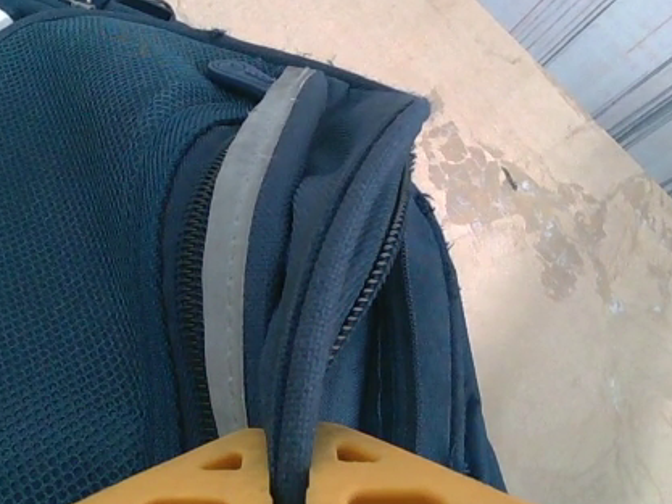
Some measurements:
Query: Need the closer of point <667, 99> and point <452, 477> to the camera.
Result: point <452, 477>
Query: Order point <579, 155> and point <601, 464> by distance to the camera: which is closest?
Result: point <601, 464>
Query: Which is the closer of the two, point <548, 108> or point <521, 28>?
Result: point <548, 108>
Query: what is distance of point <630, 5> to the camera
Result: 58cm
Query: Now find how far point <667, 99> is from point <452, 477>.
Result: 63cm
